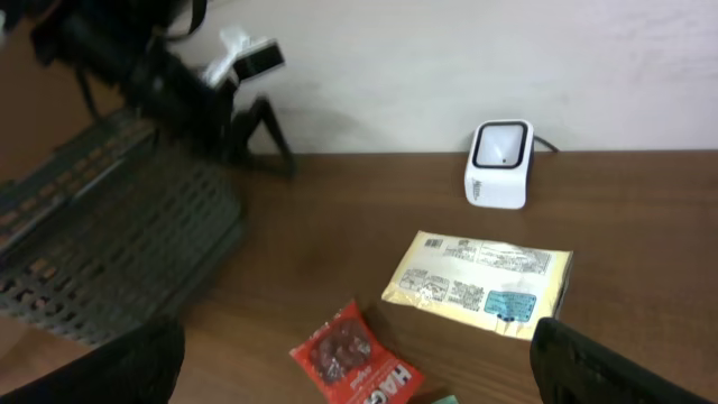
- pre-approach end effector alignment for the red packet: 0 cm right, 29 cm down
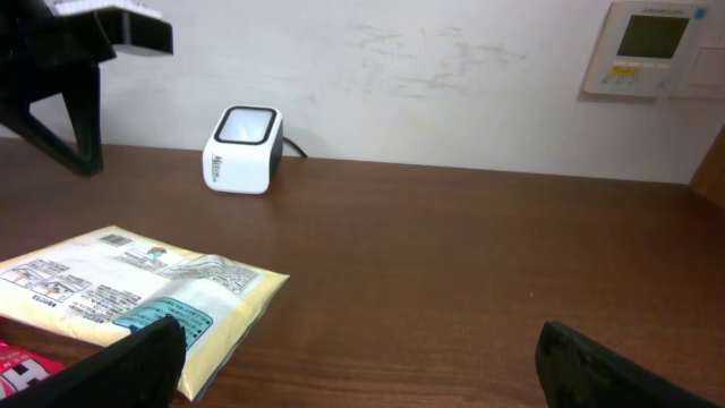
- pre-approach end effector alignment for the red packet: 22 cm left, 13 cm down
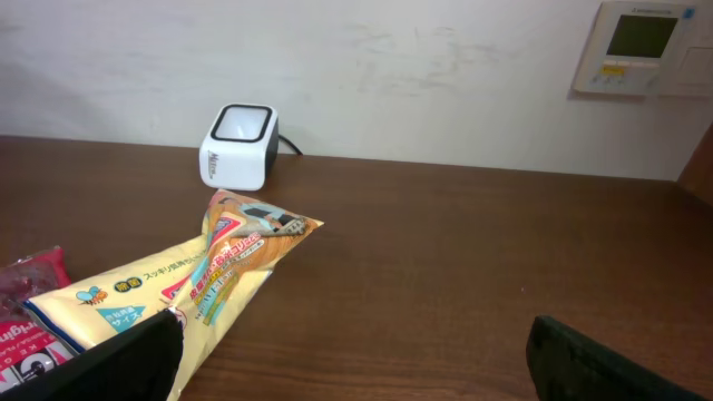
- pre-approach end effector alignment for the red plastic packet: 21 cm left, 12 cm down
